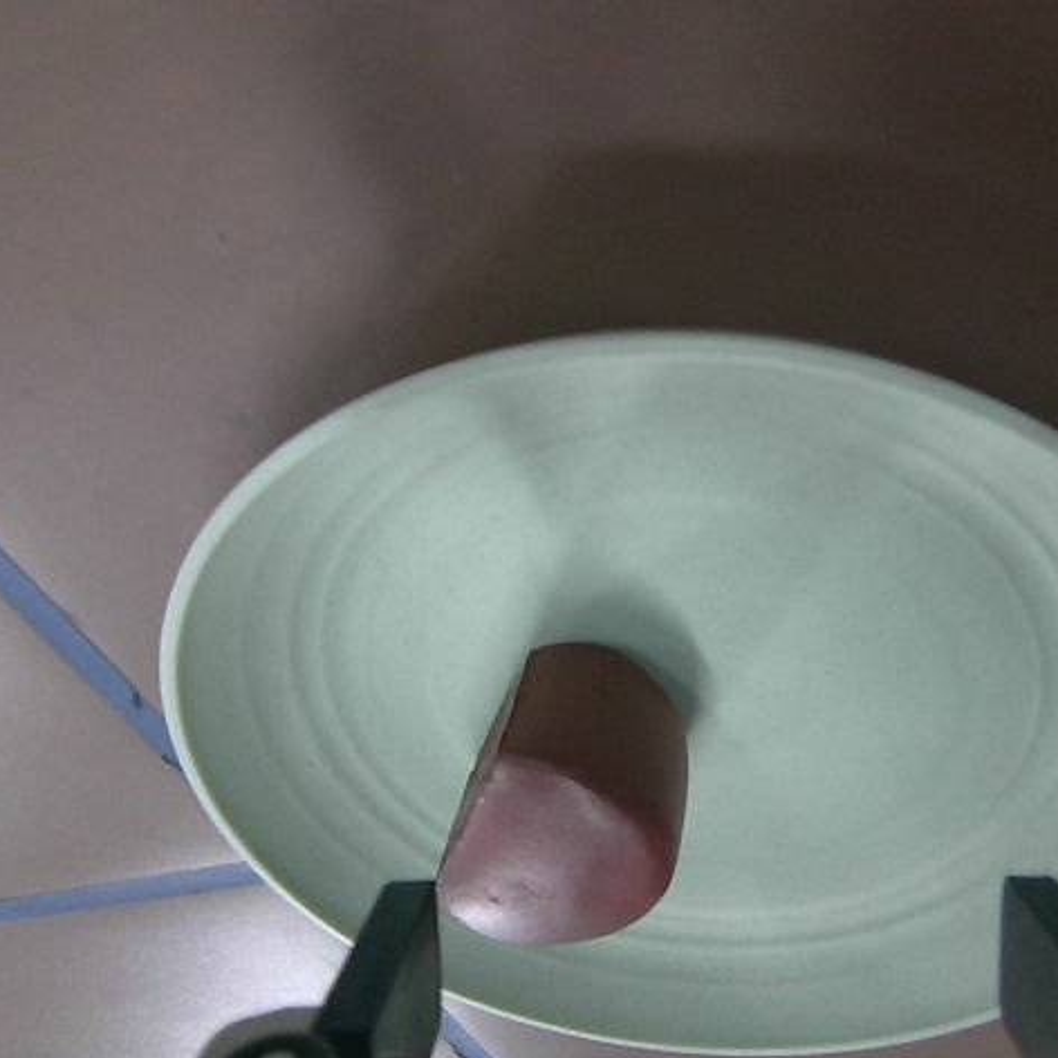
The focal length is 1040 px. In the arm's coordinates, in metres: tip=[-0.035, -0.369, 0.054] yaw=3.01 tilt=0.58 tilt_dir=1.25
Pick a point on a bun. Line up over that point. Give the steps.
Bun: at (570, 796)
Where the gripper would land: (730, 661)
Gap right in the picture ≈ -0.025 m
Gap up in the picture ≈ 0.001 m
Picture right, in the arm's axes = (cos(yaw), sin(yaw)) = (cos(3.01), sin(3.01)) = (-0.991, 0.131)
Picture up, in the arm's axes = (-sin(yaw), cos(yaw)) = (-0.131, -0.991)
Move = gap right × picture right + gap up × picture up = -0.025 × (-0.991, 0.131) + 0.001 × (-0.131, -0.991) = (0.025, -0.004) m
Target = tip + move = (-0.035, -0.369) + (0.025, -0.004) = (-0.010, -0.373) m
Length of the move = √(0.025² + (-0.004)²) = 0.025 m
Already lined up (within 0.02 m)? 0.025 ≥ 0.02, so no
